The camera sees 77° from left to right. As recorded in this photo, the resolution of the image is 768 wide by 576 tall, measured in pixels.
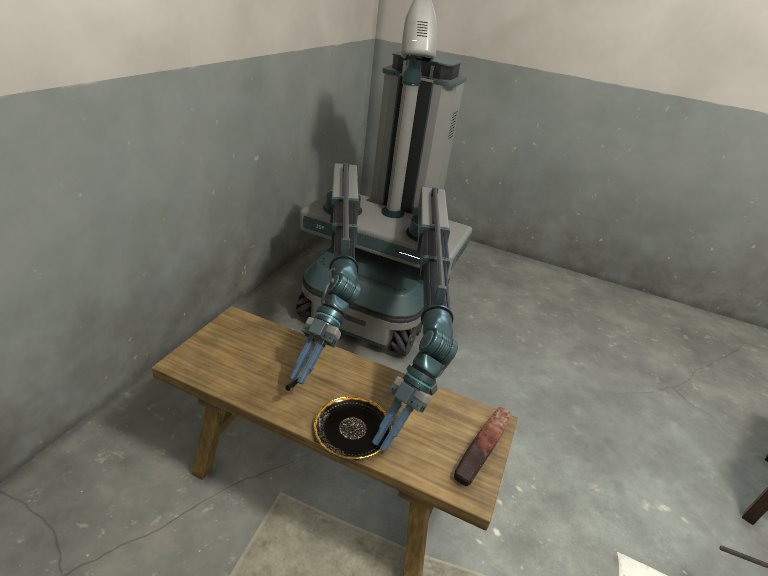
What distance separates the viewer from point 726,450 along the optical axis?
1623 millimetres

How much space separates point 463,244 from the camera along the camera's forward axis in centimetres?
176.8

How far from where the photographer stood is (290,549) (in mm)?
1182

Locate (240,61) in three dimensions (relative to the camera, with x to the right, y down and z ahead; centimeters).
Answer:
(-45.9, -72.5, 155.9)

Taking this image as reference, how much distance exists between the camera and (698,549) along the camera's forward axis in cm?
131.3

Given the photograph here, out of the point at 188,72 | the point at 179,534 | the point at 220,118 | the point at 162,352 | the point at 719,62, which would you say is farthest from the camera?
the point at 719,62

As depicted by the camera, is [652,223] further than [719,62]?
Yes

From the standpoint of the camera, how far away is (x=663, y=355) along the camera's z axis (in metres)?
2.020

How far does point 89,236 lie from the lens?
1248 millimetres

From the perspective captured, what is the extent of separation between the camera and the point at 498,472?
1035 millimetres

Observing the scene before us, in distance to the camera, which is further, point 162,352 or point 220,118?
point 162,352

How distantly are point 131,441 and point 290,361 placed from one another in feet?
1.828

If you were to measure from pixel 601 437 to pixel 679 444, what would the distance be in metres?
0.268

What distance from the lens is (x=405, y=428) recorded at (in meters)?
1.104

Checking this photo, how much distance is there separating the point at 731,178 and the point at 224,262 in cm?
211.9

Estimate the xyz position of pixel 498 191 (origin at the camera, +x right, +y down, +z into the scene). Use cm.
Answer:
(58.7, -49.5, 249.6)

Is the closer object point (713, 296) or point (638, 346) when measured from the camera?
point (638, 346)

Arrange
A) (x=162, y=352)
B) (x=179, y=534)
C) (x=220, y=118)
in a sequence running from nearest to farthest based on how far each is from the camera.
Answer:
1. (x=179, y=534)
2. (x=220, y=118)
3. (x=162, y=352)

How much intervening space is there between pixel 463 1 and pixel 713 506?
2.135 m

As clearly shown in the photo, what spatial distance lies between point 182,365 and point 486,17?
76.05 inches

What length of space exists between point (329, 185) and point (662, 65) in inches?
60.08

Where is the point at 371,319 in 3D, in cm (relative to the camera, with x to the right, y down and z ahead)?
(-4.5, 11.2, 173.8)

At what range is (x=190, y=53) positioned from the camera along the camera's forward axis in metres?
1.363
